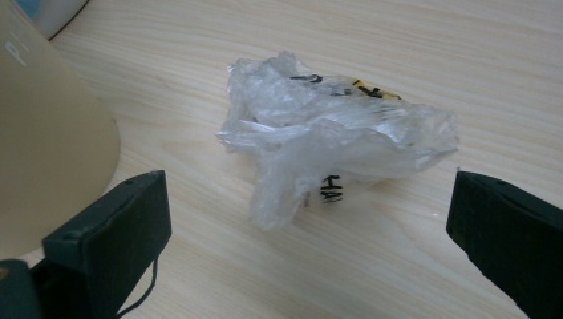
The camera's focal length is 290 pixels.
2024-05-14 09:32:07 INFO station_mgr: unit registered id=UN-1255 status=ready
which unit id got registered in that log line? UN-1255
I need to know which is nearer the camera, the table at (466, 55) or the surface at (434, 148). surface at (434, 148)
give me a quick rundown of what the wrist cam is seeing A crumpled, see-through plastic wrapper with some dark printing lies on a pale wood-grain surface. Black gripper fingers come in from the left and right edges. A smooth beige object with a curved edge is partly visible on the left.
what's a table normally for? It gives you a flat raised surface to put things on or work at.
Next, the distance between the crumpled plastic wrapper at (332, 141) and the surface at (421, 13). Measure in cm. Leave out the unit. 22.0
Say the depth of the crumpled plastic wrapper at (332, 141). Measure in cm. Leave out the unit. 14.4
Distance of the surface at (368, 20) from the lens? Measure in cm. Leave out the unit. 27.9
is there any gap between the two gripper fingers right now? Yes, they're open.
